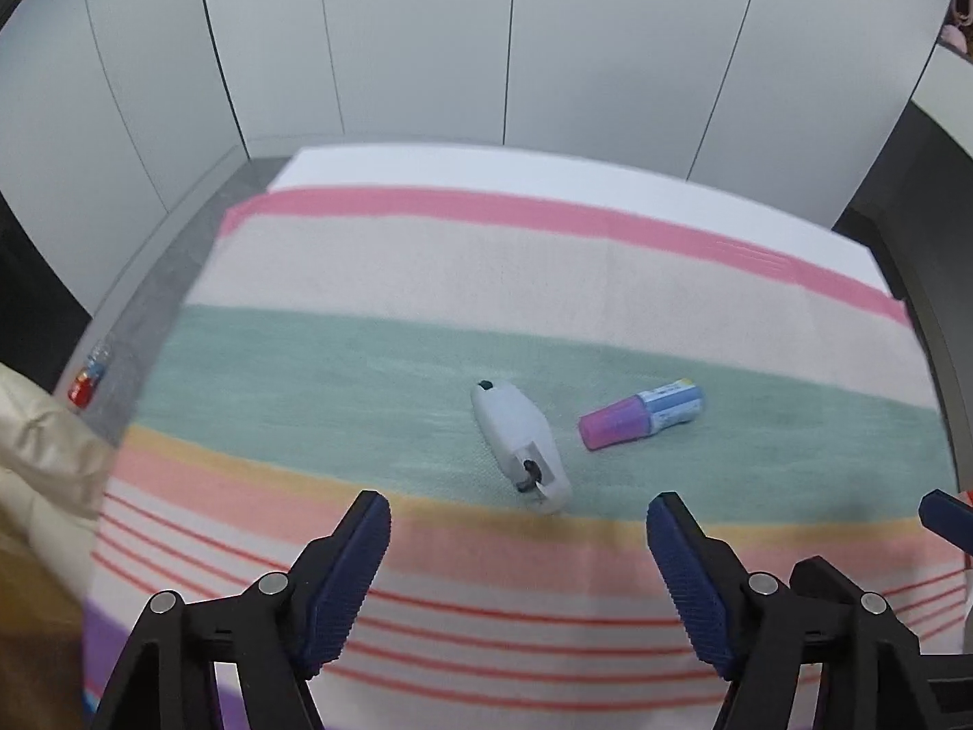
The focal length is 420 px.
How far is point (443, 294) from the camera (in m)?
0.214
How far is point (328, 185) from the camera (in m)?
0.258
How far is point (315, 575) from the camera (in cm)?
7.2
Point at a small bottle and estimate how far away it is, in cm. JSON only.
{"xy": [640, 416], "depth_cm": 17.0}
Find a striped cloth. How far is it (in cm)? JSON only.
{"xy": [519, 666], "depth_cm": 13.5}
